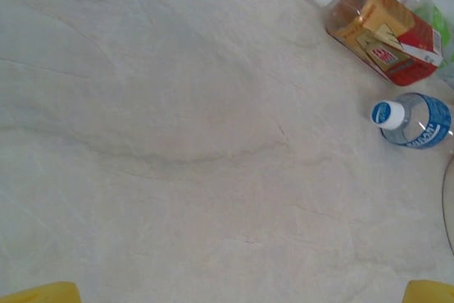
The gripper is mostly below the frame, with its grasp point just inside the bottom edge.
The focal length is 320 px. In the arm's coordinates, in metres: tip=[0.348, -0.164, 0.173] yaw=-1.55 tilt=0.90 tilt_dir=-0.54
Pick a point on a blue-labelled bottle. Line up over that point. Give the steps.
Blue-labelled bottle: pixel (419, 120)
Going straight down, the gripper lands at: (115, 280)
Offset right in the picture ≈ 0.296 m
Offset up in the picture ≈ 0.164 m
Picture right, in the arm's axes = (cos(yaw), sin(yaw)) = (cos(-1.55), sin(-1.55)) = (0.021, -1.000)
Picture up, in the arm's axes = (-sin(yaw), cos(yaw)) = (1.000, 0.021)
Move = offset right · picture right + offset up · picture up = 0.296 · (0.021, -1.000) + 0.164 · (1.000, 0.021) = (0.170, -0.293) m
New position = tip + move = (0.348, -0.164) + (0.170, -0.293) = (0.518, -0.457) m
Length of the move = √(0.170² + (-0.293)²) = 0.339 m
Lined up already (within 0.02 m)? 0.339 ≥ 0.02, so no
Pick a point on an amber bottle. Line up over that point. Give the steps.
Amber bottle: pixel (383, 32)
Going straight down, the gripper lands at: (115, 280)
Offset right in the picture ≈ 0.245 m
Offset up in the picture ≈ 0.257 m
Picture right, in the arm's axes = (cos(yaw), sin(yaw)) = (cos(-1.55), sin(-1.55)) = (0.021, -1.000)
Picture up, in the arm's axes = (-sin(yaw), cos(yaw)) = (1.000, 0.021)
Move = offset right · picture right + offset up · picture up = 0.245 · (0.021, -1.000) + 0.257 · (1.000, 0.021) = (0.262, -0.240) m
New position = tip + move = (0.348, -0.164) + (0.262, -0.240) = (0.610, -0.404) m
Length of the move = √(0.262² + (-0.240)²) = 0.355 m
Lined up already (within 0.02 m)? 0.355 ≥ 0.02, so no
